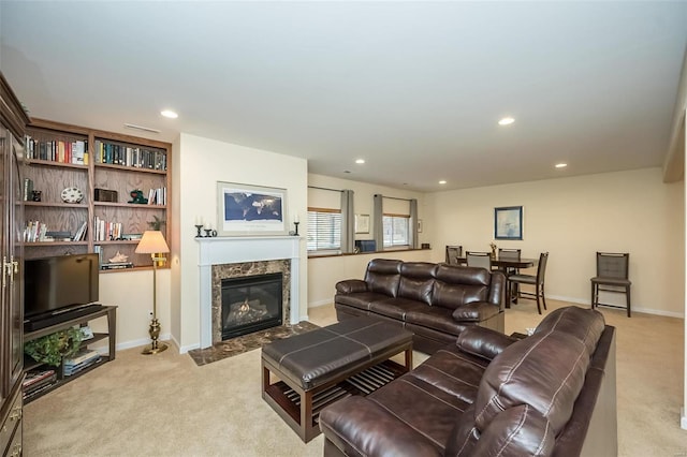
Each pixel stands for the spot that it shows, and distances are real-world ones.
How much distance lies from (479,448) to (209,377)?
2.59 m

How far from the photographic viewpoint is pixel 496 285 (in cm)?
329

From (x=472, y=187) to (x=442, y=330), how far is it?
4788 mm

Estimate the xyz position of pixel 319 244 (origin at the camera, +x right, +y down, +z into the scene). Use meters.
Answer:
(-0.47, 0.30, 5.63)

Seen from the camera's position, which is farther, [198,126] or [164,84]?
[198,126]

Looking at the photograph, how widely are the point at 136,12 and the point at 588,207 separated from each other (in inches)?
269

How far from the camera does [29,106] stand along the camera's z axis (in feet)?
8.55

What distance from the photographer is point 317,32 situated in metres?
1.63

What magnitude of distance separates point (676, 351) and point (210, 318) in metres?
5.30

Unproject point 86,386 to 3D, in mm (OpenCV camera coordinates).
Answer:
(-2236, 1377, 2543)

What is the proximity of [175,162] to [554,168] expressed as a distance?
5.73 meters

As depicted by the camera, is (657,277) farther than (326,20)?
Yes

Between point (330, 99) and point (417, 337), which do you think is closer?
point (330, 99)

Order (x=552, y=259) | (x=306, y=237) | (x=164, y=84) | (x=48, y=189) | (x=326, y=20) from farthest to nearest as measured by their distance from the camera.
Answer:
(x=552, y=259), (x=306, y=237), (x=48, y=189), (x=164, y=84), (x=326, y=20)

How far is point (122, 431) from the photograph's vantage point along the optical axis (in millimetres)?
1986

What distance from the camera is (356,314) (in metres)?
3.80

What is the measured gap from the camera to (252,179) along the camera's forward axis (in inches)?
152

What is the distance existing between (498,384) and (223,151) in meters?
3.61

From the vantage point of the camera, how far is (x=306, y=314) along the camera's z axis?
4.43 m

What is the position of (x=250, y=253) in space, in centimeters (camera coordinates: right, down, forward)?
(-121, 33, 382)

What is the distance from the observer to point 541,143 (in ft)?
11.7

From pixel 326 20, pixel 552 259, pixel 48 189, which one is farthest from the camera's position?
pixel 552 259

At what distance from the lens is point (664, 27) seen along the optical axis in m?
1.59
